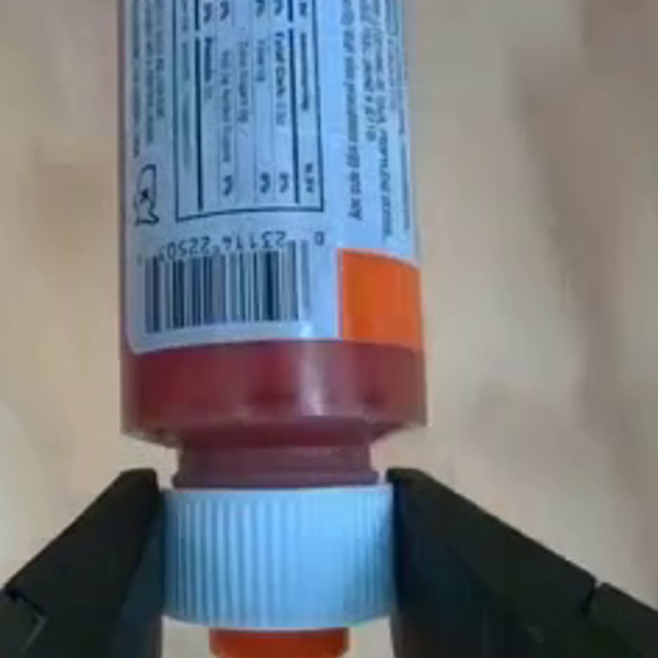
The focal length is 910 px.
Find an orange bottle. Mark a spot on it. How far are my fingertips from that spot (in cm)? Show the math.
Where the fingertips would meet: at (291, 522), depth ≈ 10.9 cm
Orange bottle: at (266, 121), depth ≈ 9.2 cm
Ahead = object depth − fingertip depth = 9.2 − 10.9 = -1.7 cm
Right of the fingertips ≈ -0.4 cm
Down from the fingertips ≈ -4.3 cm
Total distance = √(ahead² + right² + down²) = √((-1.7)² + (-0.4)² + (-4.3)²) = 4.6 cm
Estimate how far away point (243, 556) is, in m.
0.09
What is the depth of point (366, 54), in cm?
9.7
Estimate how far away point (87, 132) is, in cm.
17.4
